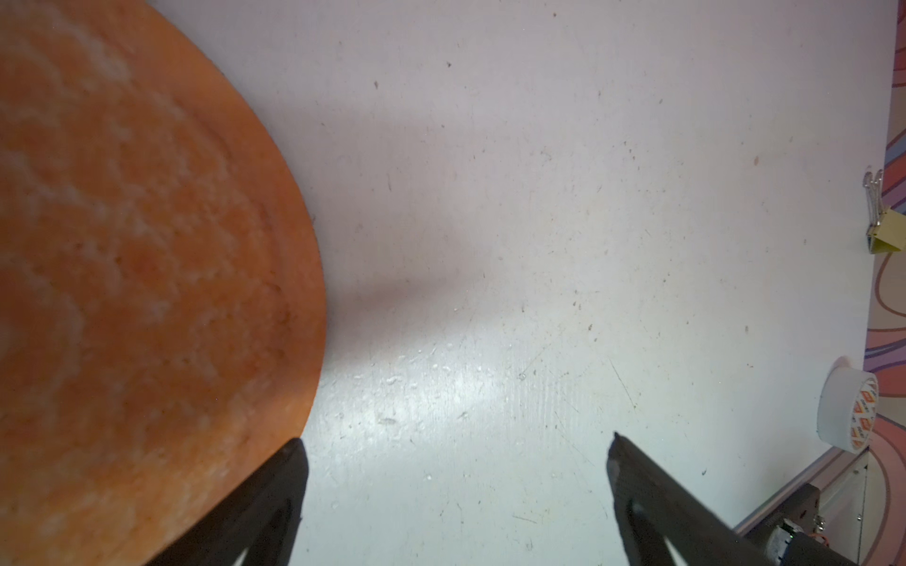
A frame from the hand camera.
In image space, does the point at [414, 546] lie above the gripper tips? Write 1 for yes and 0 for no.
0
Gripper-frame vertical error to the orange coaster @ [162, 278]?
up: 4 centimeters
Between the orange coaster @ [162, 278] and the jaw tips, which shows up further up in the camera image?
the orange coaster @ [162, 278]
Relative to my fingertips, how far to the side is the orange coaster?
left: 9 centimeters
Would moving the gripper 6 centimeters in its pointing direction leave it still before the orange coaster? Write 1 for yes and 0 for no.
0
